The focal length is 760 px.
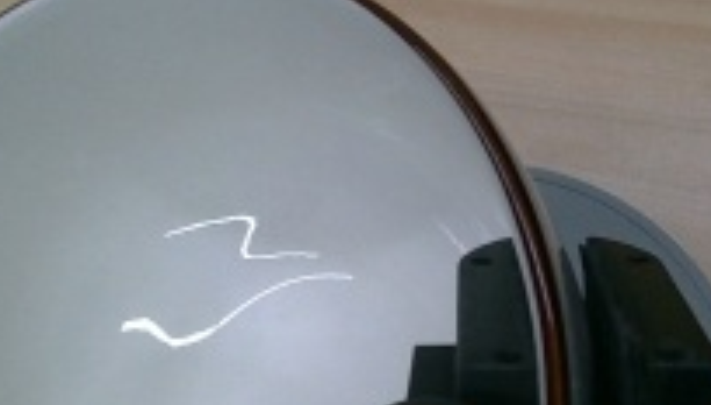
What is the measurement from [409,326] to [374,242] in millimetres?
20

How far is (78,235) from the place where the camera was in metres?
0.178

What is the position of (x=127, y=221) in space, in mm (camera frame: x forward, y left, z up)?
(178, 49, -5)

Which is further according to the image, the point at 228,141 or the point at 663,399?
the point at 228,141

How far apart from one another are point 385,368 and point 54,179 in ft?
0.260

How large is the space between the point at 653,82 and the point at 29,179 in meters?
0.182

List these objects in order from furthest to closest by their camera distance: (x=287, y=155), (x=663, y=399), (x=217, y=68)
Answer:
1. (x=287, y=155)
2. (x=217, y=68)
3. (x=663, y=399)

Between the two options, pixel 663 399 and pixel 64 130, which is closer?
pixel 663 399

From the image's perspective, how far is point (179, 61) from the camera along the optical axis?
145mm

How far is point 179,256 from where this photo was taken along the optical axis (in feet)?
0.589

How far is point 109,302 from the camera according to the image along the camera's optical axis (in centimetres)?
18.2

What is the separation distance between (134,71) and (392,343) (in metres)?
0.073

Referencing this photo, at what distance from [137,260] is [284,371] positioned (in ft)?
0.135

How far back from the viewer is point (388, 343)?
0.538 ft

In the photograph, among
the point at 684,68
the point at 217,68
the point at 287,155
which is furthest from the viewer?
the point at 684,68

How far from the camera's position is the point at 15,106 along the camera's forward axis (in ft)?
0.510

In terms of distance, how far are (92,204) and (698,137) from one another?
17.6 cm

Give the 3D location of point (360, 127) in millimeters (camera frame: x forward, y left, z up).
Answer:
(149, -2, 14)

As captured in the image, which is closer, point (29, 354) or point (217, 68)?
point (217, 68)

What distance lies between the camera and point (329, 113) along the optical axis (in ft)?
0.491

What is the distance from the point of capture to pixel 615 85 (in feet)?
0.798

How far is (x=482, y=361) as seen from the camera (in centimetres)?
7.5

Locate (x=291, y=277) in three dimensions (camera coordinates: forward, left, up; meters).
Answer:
(0.175, 0.014, -0.017)
